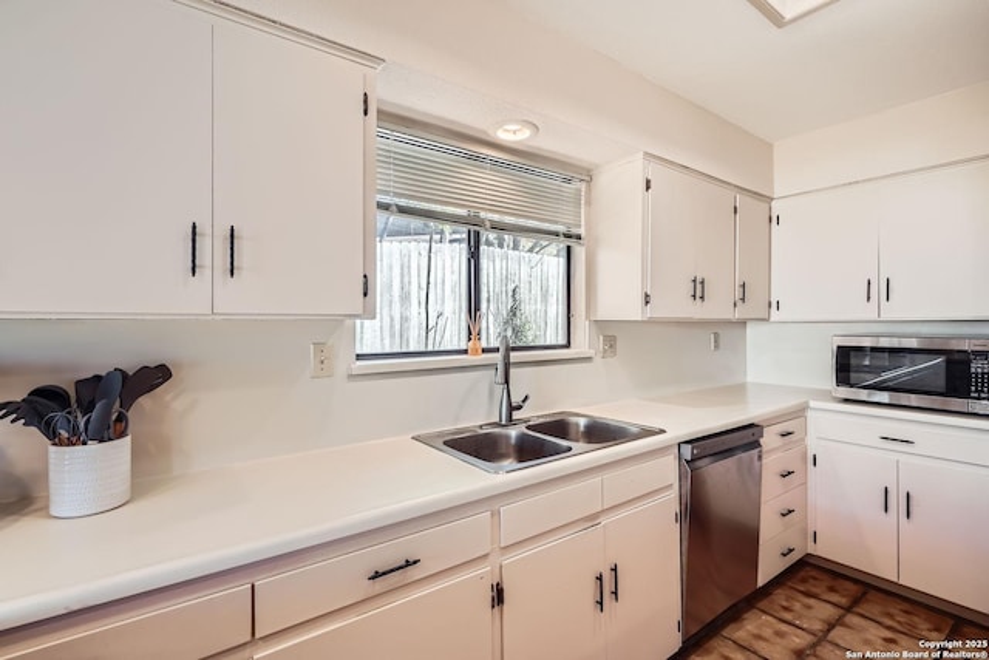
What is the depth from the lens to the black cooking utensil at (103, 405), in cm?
108.1
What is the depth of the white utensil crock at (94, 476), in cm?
104.6
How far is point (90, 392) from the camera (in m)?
1.12
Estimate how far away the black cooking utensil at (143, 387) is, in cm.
120.1
